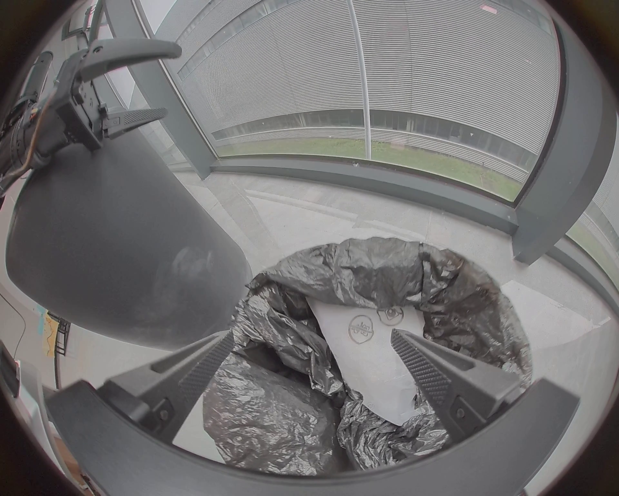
| depth order pixel (295, 193) vs pixel (190, 339) - farther | pixel (295, 193) |
| true distance pixel (319, 198) to pixel (419, 131) | 34.5 cm |
| camera depth of pixel (345, 232) | 41.6 cm |
| farthest of pixel (352, 132) and pixel (255, 151) | pixel (255, 151) |
| Euclidean distance pixel (345, 232) to pixel (352, 132) | 31.4 cm |
| depth at pixel (419, 131) | 32.7 cm |
| pixel (319, 198) camera range | 50.8 cm |
